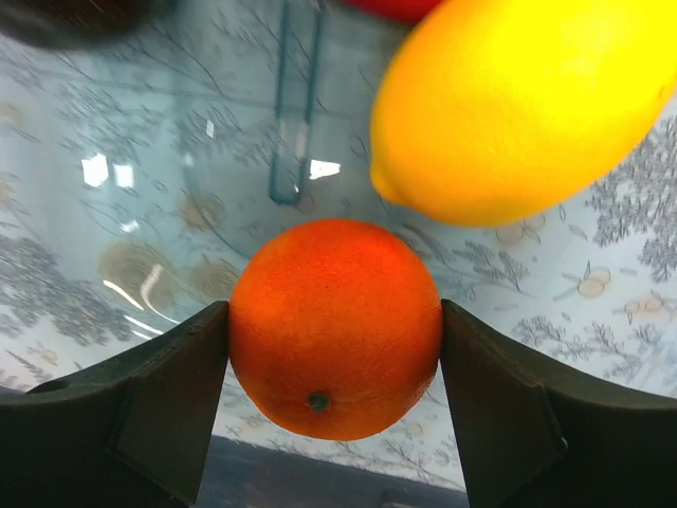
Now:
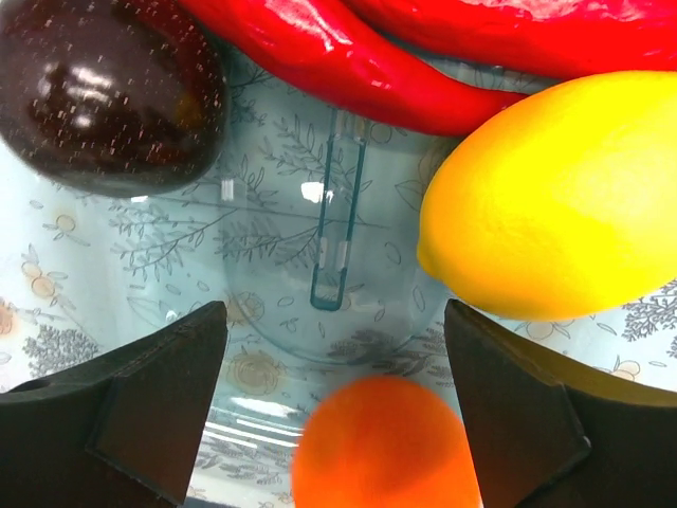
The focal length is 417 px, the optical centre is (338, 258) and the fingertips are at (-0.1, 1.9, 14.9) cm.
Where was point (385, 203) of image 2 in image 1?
[348, 88]
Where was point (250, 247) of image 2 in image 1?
[208, 141]
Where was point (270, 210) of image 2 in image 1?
[228, 97]
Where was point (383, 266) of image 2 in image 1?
[347, 159]
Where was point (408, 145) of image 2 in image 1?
[370, 19]
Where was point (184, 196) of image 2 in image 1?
[135, 80]
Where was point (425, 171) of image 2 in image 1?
[387, 54]
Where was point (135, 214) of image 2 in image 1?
[84, 103]
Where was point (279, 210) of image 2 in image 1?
[238, 96]
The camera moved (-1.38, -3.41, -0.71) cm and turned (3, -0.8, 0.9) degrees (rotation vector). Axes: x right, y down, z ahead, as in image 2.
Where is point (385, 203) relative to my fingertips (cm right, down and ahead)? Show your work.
In image 1: (348, 88)
Lens distortion: small
Without the rotation = (348, 88) rotated by (-3, 0.8, -0.9) degrees = (351, 113)
Shift in y = 113 − 203 = -90 px
Pixels from centre = 113 − 258 = -145 px
Depth = (focal length × move down − pixels from centre × move ahead) ÷ shift = (417 × (-3.41) − (-145) × (-0.71)) ÷ (-90) = (-1421.97 − 102.95) ÷ (-90) = -1524.92 ÷ (-90) = 16.9 cm
Right of the camera = (x − centre x) × depth ÷ focal length = (385 − 338) × 16.9 ÷ 417 = 1.9 cm
Down from the camera = (y − centre y) × depth ÷ focal length = (203 − 258) × 16.9 ÷ 417 = -2.2 cm
From the fingertips = (right, down, depth) − fingertips = (1.9, -2.2, 16.9) − (-0.1, 1.9, 14.9) = (2.0, -4.1, 2.0) cm
Between the fingers? no
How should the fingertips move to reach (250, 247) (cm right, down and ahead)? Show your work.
In image 1: (208, 141)
Lens distortion: small
Without the rotation = (208, 141) rotated by (-3, 0.8, -0.9) degrees = (214, 167)
Shift in y = 167 − 247 = -80 px
Pixels from centre = 167 − 258 = -91 px
Depth = (focal length × move down − pixels from centre × move ahead) ÷ shift = (417 × (-3.41) − (-91) × (-0.71)) ÷ (-80) = (-1421.97 − 64.61) ÷ (-80) = -1486.58 ÷ (-80) = 18.6 cm
Right of the camera = (x − centre x) × depth ÷ focal length = (250 − 338) × 18.6 ÷ 417 = -3.9 cm
Down from the camera = (y − centre y) × depth ÷ focal length = (247 − 258) × 18.6 ÷ 417 = -0.5 cm
From the fingertips = (right, down, depth) − fingertips = (-3.9, -0.5, 18.6) − (-0.1, 1.9, 14.9) = (-3.8, -2.4, 3.7) cm
Between the fingers? no
